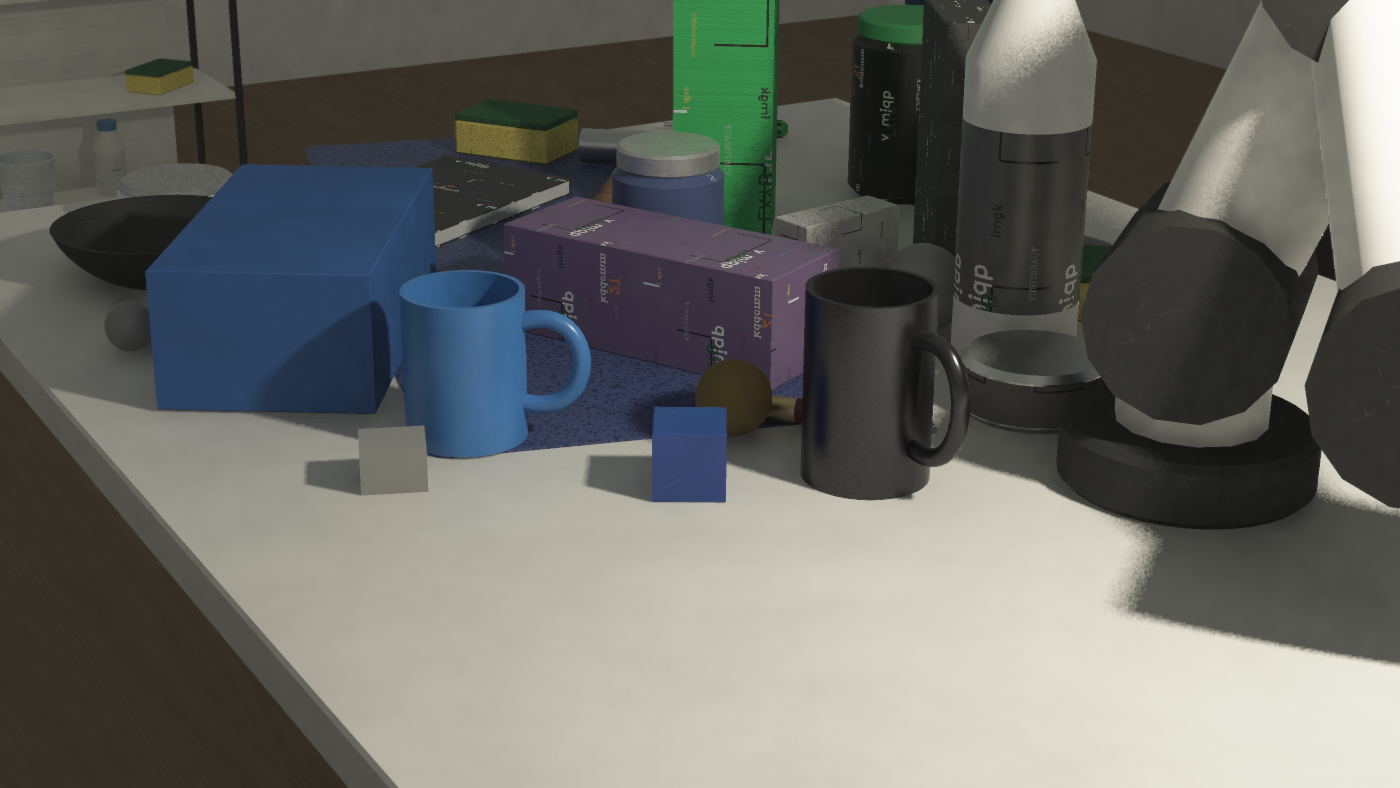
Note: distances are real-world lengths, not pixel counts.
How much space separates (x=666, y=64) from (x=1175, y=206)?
411.7 cm

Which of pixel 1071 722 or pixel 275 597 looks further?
pixel 275 597

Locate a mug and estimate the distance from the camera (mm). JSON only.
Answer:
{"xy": [875, 384], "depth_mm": 1114}

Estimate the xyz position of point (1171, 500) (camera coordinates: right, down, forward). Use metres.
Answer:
(0.238, 0.054, 1.100)

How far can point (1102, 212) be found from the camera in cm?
163.6

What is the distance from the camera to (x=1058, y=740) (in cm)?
90.9

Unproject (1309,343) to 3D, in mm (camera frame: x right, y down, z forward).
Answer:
(383, -32, 1368)

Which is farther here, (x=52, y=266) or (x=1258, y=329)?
(x=52, y=266)

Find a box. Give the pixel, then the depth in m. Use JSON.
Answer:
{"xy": [290, 290], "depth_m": 1.215}

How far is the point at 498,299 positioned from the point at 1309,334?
0.528 m

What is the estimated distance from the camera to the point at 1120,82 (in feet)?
16.413

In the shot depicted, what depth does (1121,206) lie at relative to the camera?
1.652 meters

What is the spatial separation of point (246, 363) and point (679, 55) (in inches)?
16.99

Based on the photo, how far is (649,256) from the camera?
129.8 cm

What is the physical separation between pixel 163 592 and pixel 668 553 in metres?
1.585

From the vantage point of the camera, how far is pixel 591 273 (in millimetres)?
1327

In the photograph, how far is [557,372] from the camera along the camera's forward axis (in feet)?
4.283

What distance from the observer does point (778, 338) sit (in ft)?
4.176

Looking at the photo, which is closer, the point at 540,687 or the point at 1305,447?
the point at 540,687
